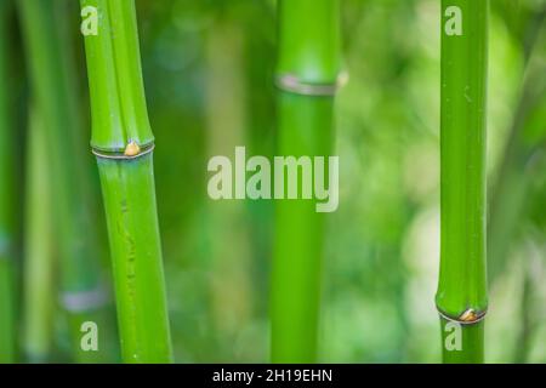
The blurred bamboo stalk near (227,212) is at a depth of 160 centimetres.
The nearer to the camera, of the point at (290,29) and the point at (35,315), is the point at (290,29).
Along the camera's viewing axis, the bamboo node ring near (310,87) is 100 centimetres out.
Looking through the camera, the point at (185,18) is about 145 centimetres away.
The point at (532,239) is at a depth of 149 centimetres.
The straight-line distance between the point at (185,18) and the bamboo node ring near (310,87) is 48 centimetres.
